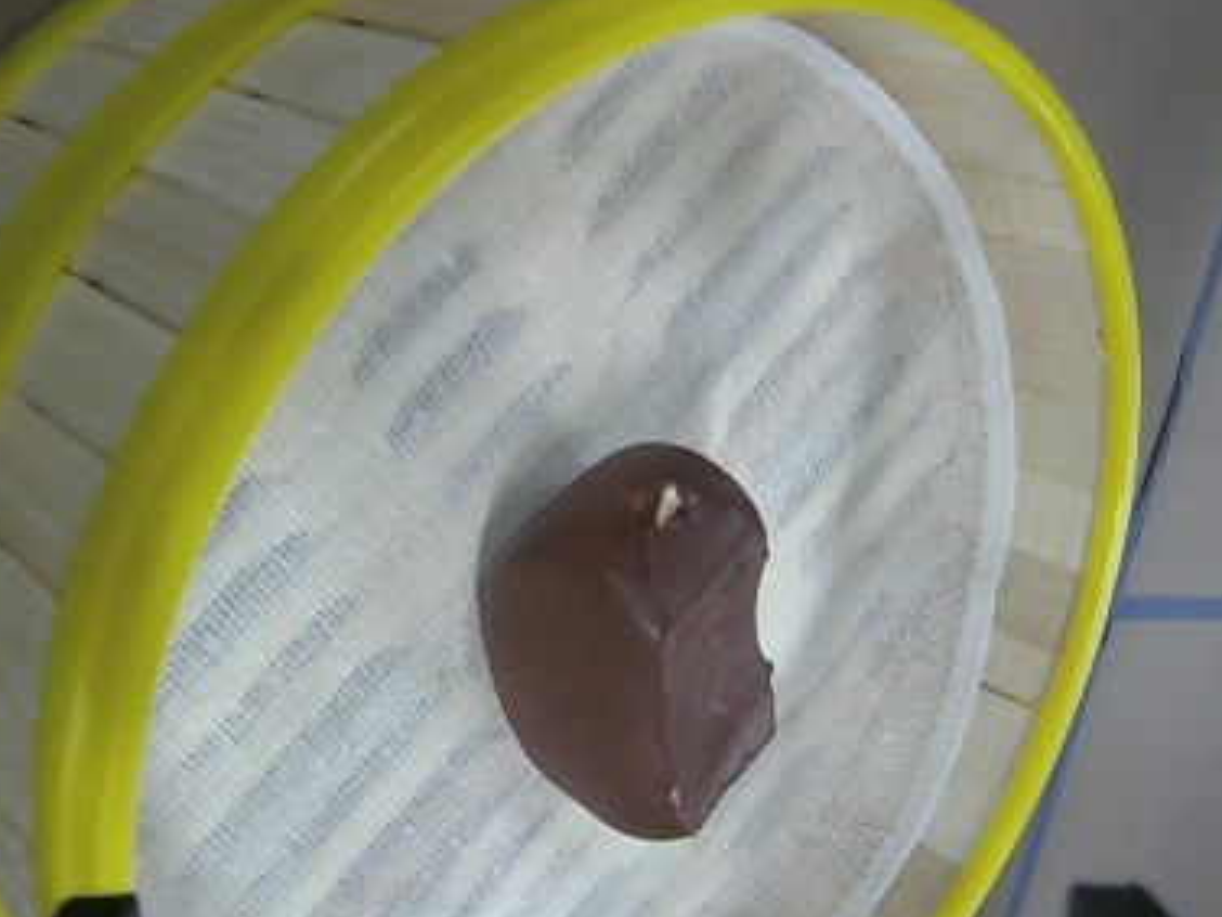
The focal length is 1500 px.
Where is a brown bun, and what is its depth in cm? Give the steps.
Position in the image: (632, 648)
Edge pixels: (616, 452), (636, 835)
Span in the image = sqrt((636 - 616)**2 + (835 - 452)**2) = 384 px
True span ~ 6.6 cm
Distance from the camera = focal length * true span / span in the image = 1500 * 6.6 / 384 = 25.8 cm
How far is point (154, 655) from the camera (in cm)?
18.1
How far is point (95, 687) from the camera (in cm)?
18.0
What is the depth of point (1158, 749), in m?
0.627
